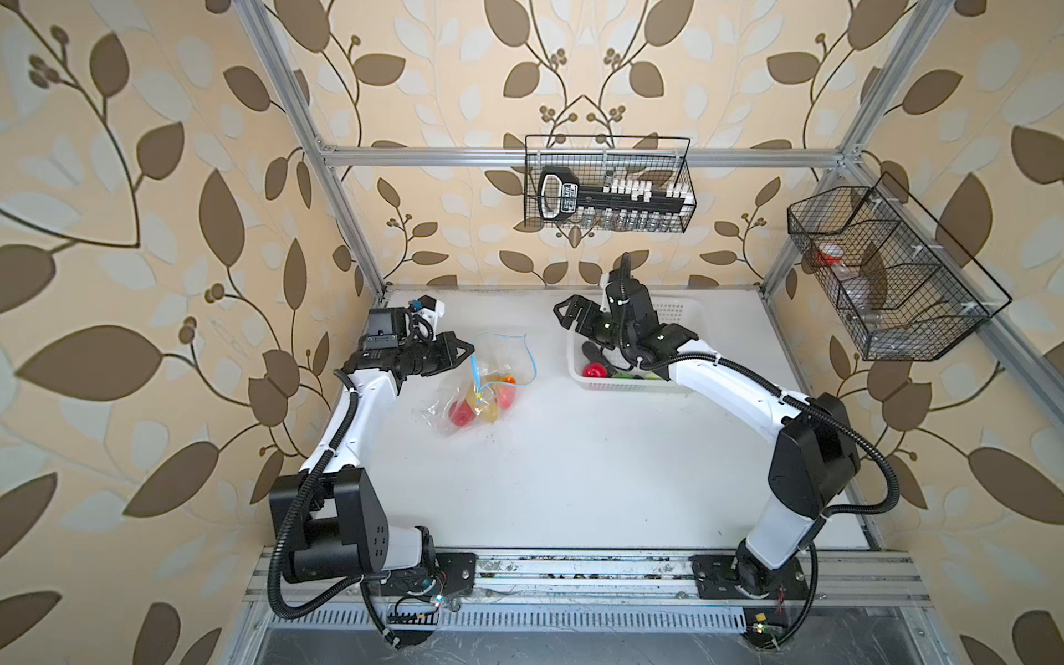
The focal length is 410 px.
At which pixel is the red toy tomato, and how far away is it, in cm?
(595, 370), 96.6 cm
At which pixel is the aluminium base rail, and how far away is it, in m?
(872, 590), 0.742 m
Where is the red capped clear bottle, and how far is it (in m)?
(829, 254), 0.821 m
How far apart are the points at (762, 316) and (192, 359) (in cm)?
127.9
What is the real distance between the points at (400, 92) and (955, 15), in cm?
101.4
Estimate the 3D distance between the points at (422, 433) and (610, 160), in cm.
74.7
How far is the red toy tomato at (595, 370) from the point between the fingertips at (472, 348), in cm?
30.2
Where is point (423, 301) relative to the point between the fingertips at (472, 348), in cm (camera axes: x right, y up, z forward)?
-8.0, 9.3, -6.7
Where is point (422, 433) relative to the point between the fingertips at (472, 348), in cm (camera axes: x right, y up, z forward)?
-12.6, -19.3, 7.6
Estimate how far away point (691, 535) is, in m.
0.816
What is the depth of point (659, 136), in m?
0.908
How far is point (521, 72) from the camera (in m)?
0.812
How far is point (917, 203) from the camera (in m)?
0.726
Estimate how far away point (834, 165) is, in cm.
93.0
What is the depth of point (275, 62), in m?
0.780
